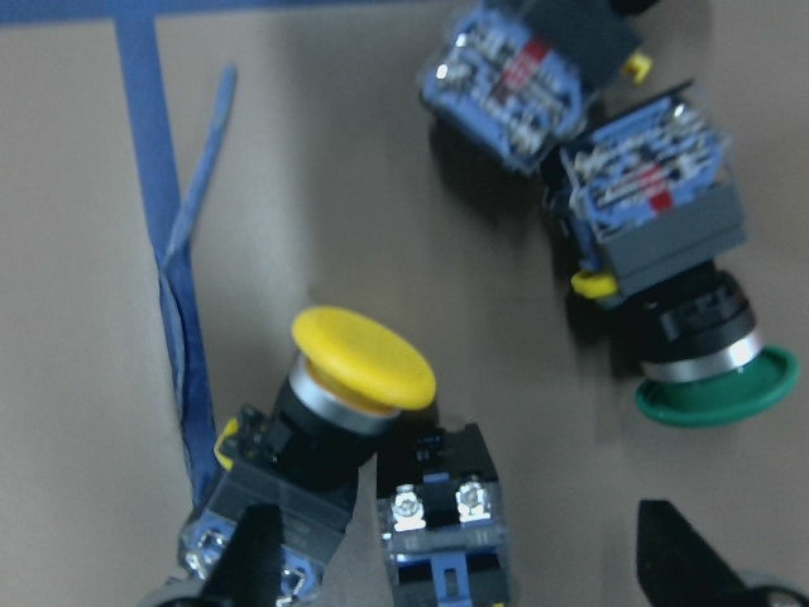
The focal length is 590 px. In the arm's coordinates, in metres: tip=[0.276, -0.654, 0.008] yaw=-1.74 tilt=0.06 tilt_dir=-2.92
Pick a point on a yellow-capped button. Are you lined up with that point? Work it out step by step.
Yellow-capped button: pixel (358, 357)
Going straight down, the gripper lands at: (453, 516)
Error right in the picture ≈ -0.023 m
Error up in the picture ≈ 0.050 m
Picture right, in the arm's axes = (cos(yaw), sin(yaw)) = (cos(-1.74), sin(-1.74)) = (-0.168, -0.986)
Picture up, in the arm's axes = (-sin(yaw), cos(yaw)) = (0.986, -0.168)
Move = error right × picture right + error up × picture up = -0.023 × (-0.168, -0.986) + 0.050 × (0.986, -0.168) = (0.053, 0.014) m
Goal = tip + move = (0.276, -0.654) + (0.053, 0.014) = (0.329, -0.640) m
Distance to move = √(0.053² + 0.014²) = 0.055 m
Lined up (within 0.02 m)? 0.055 ≥ 0.02, so no
